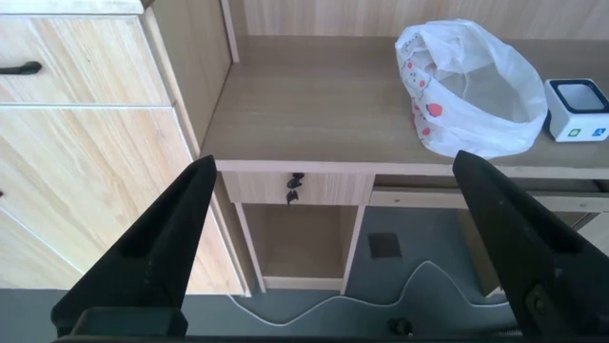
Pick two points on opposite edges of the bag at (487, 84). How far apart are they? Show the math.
True span ≈ 24.9 cm
Edges: (411, 102), (538, 73)
Span in pixels = √((538 - 411)² + (102 - 73)²) = 130 px
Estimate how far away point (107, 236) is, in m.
0.73
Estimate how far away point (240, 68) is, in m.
0.72
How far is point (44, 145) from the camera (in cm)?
51.7
